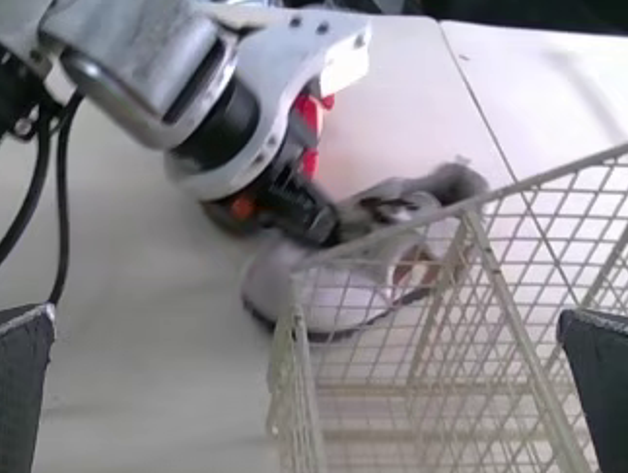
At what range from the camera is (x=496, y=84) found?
66.7cm

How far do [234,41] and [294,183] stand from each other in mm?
83

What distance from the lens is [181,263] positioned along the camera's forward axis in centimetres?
44.4

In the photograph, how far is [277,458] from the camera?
1.175ft

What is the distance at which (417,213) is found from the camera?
0.419 metres

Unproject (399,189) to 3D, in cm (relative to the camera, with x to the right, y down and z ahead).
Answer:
(4.6, -2.5, 42.9)

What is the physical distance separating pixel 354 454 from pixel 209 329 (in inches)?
4.08

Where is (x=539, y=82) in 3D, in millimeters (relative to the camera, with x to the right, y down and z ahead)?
(191, -129, 681)

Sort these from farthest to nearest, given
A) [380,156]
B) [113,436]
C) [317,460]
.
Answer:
[380,156], [113,436], [317,460]

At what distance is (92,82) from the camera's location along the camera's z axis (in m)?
0.304

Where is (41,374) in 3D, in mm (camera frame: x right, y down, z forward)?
(-36, 18, 96)

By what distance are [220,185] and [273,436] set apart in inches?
4.86

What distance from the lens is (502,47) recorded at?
2.357 feet

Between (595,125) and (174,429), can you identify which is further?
(595,125)

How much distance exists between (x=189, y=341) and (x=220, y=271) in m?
0.056

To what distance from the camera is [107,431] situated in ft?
1.157

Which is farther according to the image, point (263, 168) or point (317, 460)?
point (263, 168)

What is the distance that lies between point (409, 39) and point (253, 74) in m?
0.375

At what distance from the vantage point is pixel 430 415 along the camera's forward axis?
1.290 ft

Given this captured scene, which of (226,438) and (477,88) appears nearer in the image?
(226,438)

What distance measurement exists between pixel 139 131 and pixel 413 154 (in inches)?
11.24

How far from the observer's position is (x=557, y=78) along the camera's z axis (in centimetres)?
68.8

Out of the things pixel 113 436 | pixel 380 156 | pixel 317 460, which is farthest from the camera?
pixel 380 156
